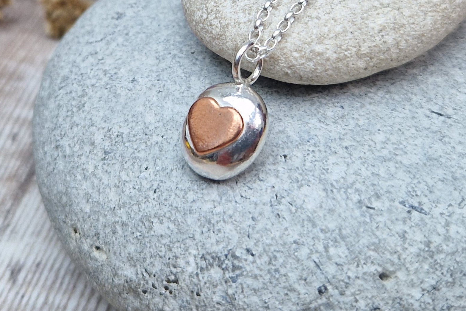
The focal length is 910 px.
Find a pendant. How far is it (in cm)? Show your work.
Pixel: (225, 126)
Opposite edges: (205, 177), (246, 49)
Size in pixels = √((246 - 205)² + (177 - 49)²) = 134 px
Actual size ≈ 1.6 cm
Distance = focal length · actual size / size in pixels = 910 · 1.6 / 134 = 10.9 cm
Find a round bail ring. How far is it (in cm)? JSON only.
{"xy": [238, 66], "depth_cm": 11.7}
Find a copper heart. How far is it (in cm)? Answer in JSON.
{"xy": [213, 125], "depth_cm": 11.1}
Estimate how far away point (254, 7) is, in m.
0.119
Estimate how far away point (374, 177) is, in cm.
10.9
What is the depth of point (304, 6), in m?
0.118
